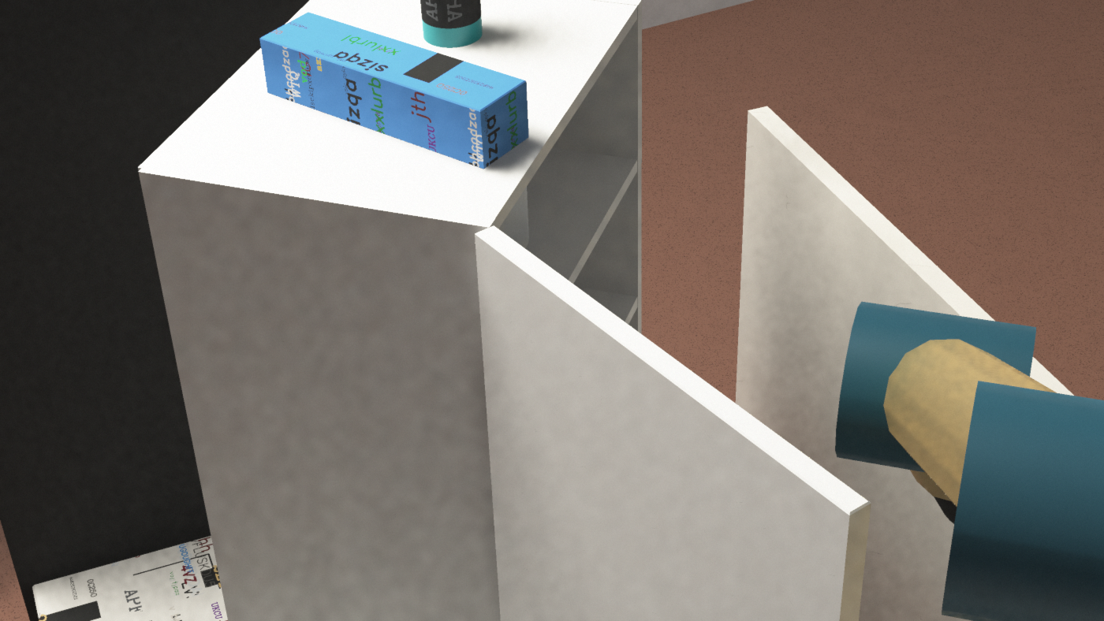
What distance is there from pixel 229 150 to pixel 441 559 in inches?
12.57

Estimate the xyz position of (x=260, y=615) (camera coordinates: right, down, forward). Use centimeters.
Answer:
(-22.1, 23.1, 128.1)

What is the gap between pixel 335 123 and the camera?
1110mm

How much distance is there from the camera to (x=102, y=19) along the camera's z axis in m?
1.26

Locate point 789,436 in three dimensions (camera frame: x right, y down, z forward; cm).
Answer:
(23.2, 12.4, 165.1)

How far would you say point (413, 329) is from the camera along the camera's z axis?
3.496ft

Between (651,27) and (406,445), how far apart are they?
9.026ft

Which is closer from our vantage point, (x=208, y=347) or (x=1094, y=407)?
(x=1094, y=407)

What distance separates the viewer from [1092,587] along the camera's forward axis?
0.66 meters

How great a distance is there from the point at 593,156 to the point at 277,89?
0.29 meters

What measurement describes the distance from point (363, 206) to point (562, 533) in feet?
0.78

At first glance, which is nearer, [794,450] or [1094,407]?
[1094,407]

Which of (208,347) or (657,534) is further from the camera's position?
(208,347)

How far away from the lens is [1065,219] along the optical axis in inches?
121.15

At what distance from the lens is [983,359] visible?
923 mm

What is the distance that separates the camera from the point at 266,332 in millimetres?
1109

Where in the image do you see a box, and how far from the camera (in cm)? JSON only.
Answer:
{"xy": [397, 88], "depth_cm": 106.6}

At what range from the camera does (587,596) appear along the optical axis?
1.05 m
